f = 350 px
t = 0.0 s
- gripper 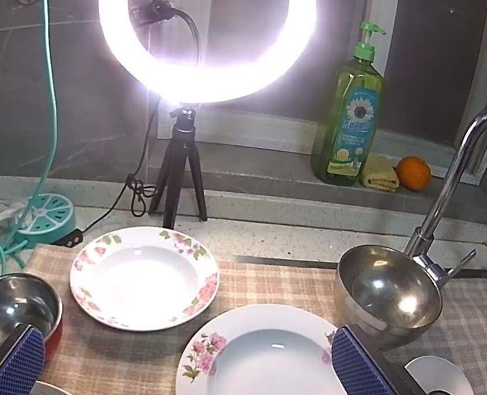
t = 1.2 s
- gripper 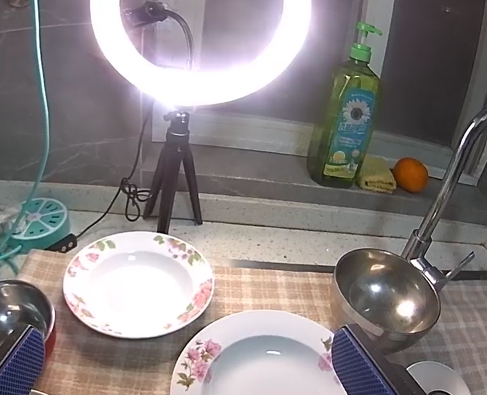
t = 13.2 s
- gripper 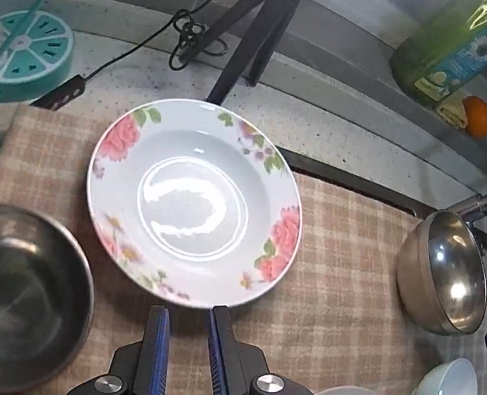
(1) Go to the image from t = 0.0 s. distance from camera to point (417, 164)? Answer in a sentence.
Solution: Along the camera's viewing axis, point (417, 164) is 63.7 centimeters out.
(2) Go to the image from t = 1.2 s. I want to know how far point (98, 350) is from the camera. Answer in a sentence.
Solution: From the lens, point (98, 350) is about 32.5 centimeters away.
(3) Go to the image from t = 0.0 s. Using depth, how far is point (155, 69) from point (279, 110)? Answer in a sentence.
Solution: The distance of point (155, 69) from point (279, 110) is about 32.5 centimeters.
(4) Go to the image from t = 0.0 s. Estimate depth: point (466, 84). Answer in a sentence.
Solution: The range from the camera to point (466, 84) is 70.0 centimeters.
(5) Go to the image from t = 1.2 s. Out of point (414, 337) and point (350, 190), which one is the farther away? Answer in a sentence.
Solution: Of point (414, 337) and point (350, 190), the camera is farther from point (350, 190).
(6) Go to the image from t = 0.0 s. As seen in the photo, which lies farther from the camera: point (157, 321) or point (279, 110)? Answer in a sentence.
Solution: Depth comparison of point (157, 321) and point (279, 110): the farther is point (279, 110).
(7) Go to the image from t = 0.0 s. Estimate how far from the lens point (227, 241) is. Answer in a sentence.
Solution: In camera coordinates, point (227, 241) has a depth of 57.1 centimeters.
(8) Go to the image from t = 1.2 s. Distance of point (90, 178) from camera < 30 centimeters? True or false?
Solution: False
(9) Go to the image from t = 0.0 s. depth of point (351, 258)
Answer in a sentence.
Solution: Looking through the camera, point (351, 258) is about 43.2 centimeters away.
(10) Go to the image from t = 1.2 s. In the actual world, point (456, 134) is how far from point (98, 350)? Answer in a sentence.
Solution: The actual distance between point (456, 134) and point (98, 350) is close to 89.3 centimeters.
